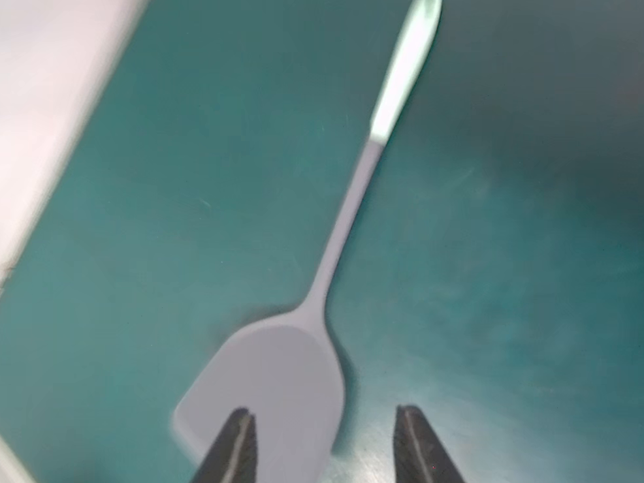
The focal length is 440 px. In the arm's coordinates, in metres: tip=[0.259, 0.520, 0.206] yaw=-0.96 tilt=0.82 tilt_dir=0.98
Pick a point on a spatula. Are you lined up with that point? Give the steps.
Spatula: at (275, 374)
Going straight down, the gripper lands at: (432, 363)
Gap right in the image ≈ -0.095 m
Gap up in the image ≈ -0.009 m
Image right, in the arm's axes = (cos(yaw), sin(yaw)) = (cos(-0.96), sin(-0.96)) = (0.574, -0.819)
Image up, in the arm's axes = (-sin(yaw), cos(yaw)) = (0.819, 0.574)
Move = gap right * image right + gap up * image up = -0.095 * (0.574, -0.819) + (-0.009) * (0.819, 0.574) = (-0.062, 0.073) m
Goal = tip + move = (0.259, 0.520) + (-0.062, 0.073) = (0.197, 0.593) m
Distance to move = sqrt((-0.062)^2 + 0.073^2) = 0.096 m
Lined up (within 0.02 m)? 0.096 >= 0.02, so no
